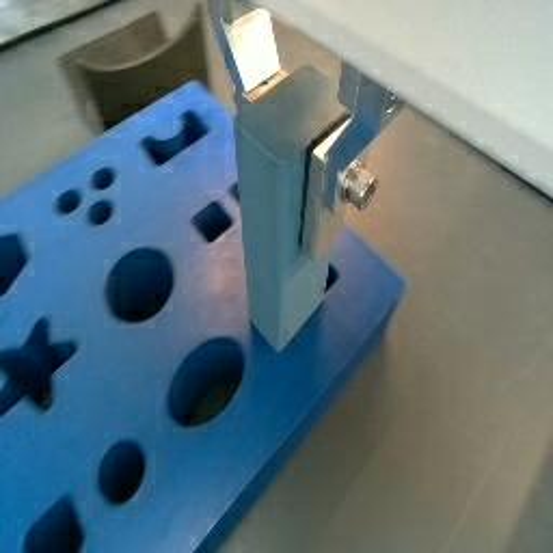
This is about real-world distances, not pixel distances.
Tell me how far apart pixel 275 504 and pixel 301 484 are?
18mm

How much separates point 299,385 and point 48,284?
0.525ft

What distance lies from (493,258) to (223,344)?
233 millimetres

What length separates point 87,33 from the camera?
1.448 feet

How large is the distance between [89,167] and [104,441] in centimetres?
16.1

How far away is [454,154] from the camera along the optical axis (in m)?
0.34

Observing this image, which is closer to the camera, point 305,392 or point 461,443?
point 305,392

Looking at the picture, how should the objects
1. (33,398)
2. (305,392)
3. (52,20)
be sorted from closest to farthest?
1. (305,392)
2. (33,398)
3. (52,20)

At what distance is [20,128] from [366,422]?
40.3cm

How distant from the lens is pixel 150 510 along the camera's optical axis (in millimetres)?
153

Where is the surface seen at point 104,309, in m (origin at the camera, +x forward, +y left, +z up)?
(0.199, 0.098, -0.014)

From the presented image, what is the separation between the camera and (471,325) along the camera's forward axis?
25.2 centimetres

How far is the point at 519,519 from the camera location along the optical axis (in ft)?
0.64

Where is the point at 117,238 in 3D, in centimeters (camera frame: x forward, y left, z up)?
(22.3, 10.1, 2.0)

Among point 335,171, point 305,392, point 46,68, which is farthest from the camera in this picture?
point 46,68

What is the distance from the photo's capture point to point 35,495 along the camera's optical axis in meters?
0.15

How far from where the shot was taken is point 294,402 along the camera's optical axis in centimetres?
17.5

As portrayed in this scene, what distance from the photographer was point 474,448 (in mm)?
213

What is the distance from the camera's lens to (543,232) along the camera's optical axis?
29.2 cm

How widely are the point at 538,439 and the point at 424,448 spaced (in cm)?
7.5

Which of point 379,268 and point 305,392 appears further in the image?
point 379,268

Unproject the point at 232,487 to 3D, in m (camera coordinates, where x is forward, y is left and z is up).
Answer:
(0.157, 0.018, -0.073)

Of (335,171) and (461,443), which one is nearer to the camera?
(335,171)
